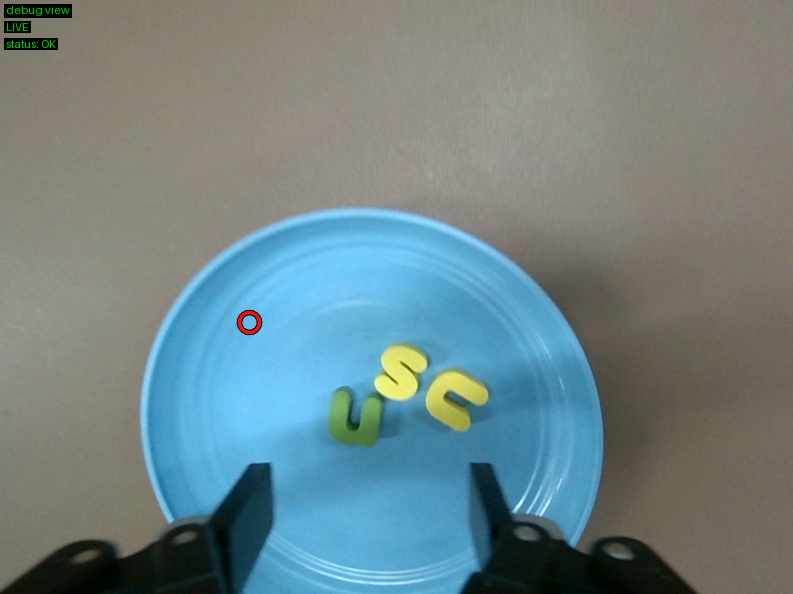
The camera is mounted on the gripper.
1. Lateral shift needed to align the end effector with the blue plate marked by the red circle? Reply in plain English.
Measured left/right from the fingertips, the blue plate marked by the red circle sits 5.8 cm left.
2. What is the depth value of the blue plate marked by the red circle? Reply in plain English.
Measured from the camera, the blue plate marked by the red circle is 21.9 cm away.
